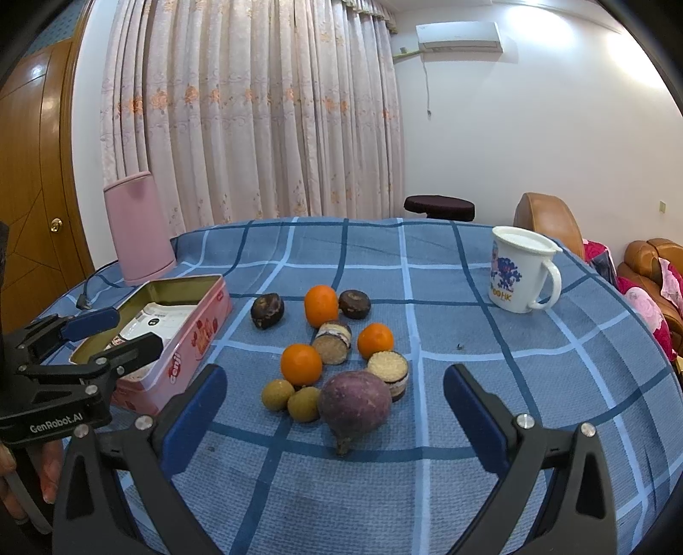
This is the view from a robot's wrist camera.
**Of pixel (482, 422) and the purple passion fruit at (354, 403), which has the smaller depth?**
Pixel (482, 422)

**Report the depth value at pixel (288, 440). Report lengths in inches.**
6.7 in

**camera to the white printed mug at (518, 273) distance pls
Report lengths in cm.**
26.3 cm

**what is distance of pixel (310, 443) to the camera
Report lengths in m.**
0.168 m

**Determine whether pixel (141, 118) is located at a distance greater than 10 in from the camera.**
Yes

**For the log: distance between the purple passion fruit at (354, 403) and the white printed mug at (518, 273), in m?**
0.260 m

